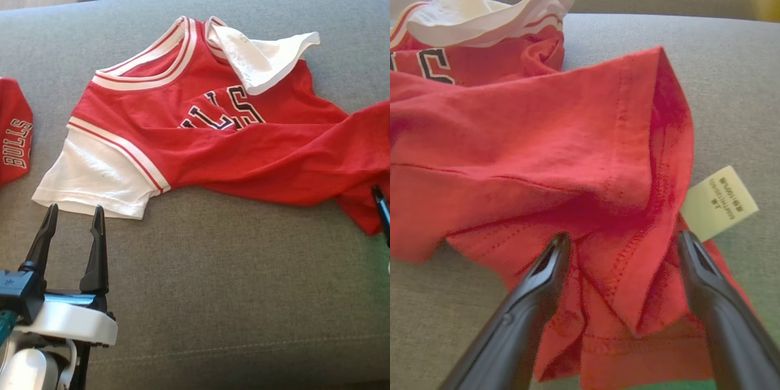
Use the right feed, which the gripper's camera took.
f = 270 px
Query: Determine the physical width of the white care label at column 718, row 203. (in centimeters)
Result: About 3.0 centimeters.
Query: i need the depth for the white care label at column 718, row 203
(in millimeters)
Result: About 123 millimeters.
